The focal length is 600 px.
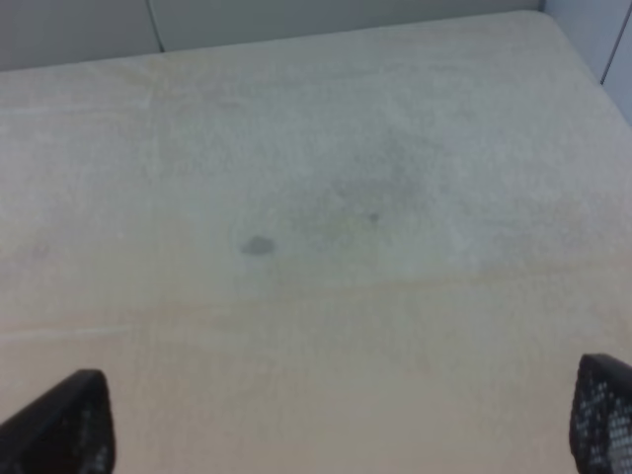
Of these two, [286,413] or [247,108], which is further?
[247,108]

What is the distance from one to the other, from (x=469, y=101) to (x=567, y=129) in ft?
0.320

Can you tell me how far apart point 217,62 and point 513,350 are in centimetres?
44.2

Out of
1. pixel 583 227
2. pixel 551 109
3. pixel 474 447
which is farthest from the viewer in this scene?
pixel 551 109

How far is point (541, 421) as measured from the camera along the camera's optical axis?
38.5 cm

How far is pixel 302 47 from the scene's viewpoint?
684 mm

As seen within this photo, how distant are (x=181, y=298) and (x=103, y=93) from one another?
0.290 m

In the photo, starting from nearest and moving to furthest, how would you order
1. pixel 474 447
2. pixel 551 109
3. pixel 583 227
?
pixel 474 447 < pixel 583 227 < pixel 551 109

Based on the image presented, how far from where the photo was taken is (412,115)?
599 millimetres

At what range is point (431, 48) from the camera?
2.227 ft

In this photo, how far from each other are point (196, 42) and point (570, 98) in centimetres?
40.8

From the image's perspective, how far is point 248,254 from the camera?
48.2 centimetres

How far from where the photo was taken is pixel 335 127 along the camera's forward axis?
588 millimetres

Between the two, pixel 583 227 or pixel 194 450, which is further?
pixel 583 227

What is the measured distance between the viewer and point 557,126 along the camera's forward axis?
1.909 ft

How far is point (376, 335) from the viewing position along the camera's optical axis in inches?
16.92

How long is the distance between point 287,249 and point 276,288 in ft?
0.131

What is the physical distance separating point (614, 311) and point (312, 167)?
27.2 centimetres

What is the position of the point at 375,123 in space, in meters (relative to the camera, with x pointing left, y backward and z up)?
(-0.056, -0.591, 0.112)

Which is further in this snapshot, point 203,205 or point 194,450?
point 203,205

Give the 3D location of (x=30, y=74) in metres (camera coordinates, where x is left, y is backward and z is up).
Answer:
(0.310, -0.655, 0.176)

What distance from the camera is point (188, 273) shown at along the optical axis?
0.470m

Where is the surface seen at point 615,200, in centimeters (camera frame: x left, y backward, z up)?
(-25.1, -51.3, 3.1)
